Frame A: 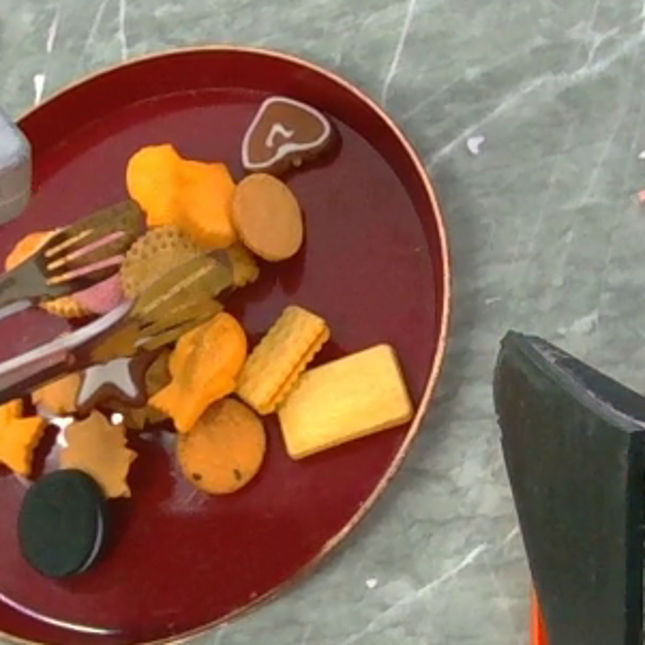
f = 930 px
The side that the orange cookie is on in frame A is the left.
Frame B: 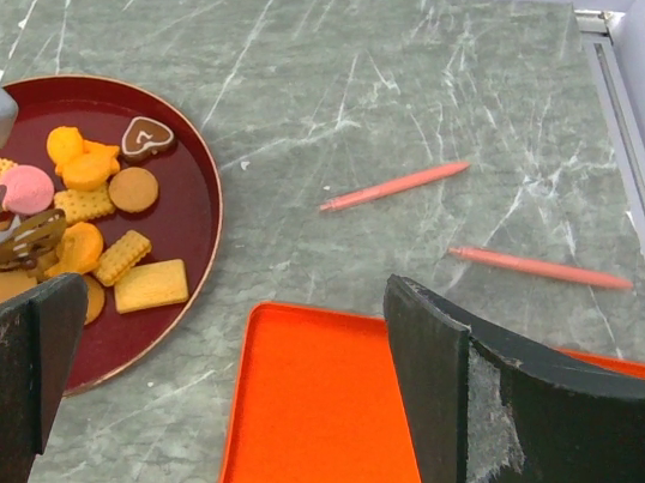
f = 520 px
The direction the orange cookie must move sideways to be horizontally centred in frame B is right.
